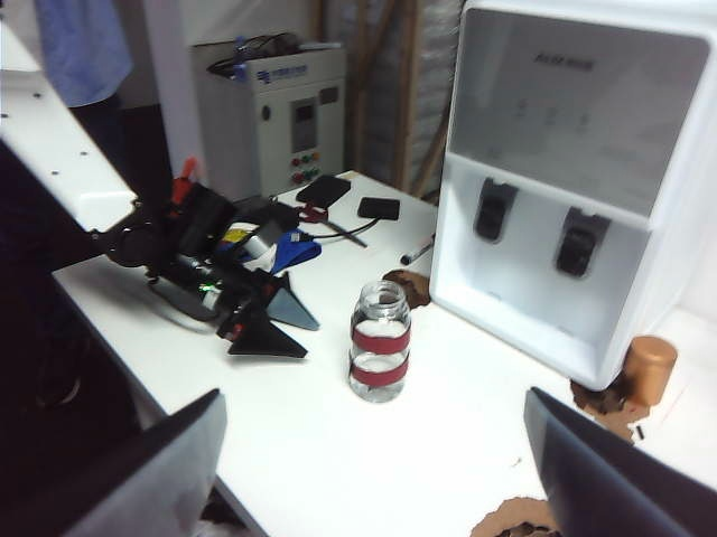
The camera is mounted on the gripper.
(1) Am I right that the bottle located at column 382, row 313 is wider than 3 cm? (Y/N)
Solution: Y.
(2) Of the two, the bottle located at column 382, row 313 and the marker located at column 411, row 256, which is closest to the camera?
Solution: The bottle.
(3) Roughly how far is the bottle located at column 382, row 313 from the copper cylinder located at column 651, row 357 in the actual scene (centimeters)?
Solution: 29.8 cm.
